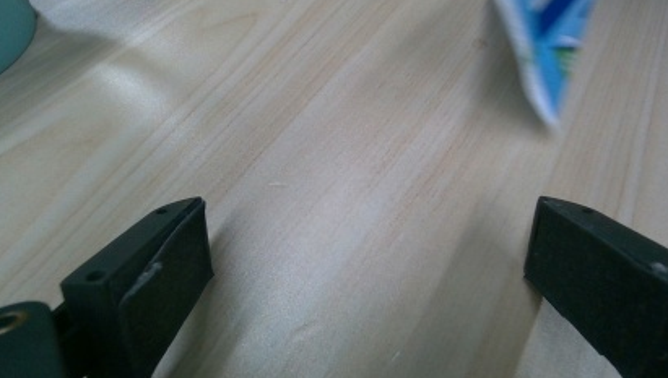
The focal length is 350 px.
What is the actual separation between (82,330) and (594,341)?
0.09 m

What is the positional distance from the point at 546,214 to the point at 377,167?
5.1 cm

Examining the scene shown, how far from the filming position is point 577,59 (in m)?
0.14

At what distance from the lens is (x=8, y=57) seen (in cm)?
13.3

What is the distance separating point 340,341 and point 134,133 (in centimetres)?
9.7

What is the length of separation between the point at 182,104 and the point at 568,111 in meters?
0.14

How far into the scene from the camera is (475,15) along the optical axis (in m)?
0.15

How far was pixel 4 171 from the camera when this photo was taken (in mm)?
114

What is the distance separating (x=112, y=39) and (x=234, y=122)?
7.0 cm

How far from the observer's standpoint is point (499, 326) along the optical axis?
9.3 cm

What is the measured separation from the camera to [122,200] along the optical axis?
0.11m

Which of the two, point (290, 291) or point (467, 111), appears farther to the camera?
point (467, 111)

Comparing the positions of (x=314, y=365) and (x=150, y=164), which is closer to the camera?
(x=314, y=365)

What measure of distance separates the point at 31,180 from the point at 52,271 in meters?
0.03

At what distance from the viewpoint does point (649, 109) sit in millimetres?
129

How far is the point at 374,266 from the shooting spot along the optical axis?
0.10 meters

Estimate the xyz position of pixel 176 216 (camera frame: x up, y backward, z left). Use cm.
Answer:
(-0.6, -7.5, 3.4)

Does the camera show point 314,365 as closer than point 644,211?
Yes

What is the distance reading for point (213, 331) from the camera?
92 mm

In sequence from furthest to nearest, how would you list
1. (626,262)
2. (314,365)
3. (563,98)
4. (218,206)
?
1. (563,98)
2. (218,206)
3. (314,365)
4. (626,262)

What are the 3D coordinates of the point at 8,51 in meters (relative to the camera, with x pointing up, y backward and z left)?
(0.052, -0.132, 0.123)

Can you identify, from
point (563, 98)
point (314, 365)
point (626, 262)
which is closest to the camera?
point (626, 262)

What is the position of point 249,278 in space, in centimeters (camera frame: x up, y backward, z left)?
(-2.5, -9.9, 2.4)
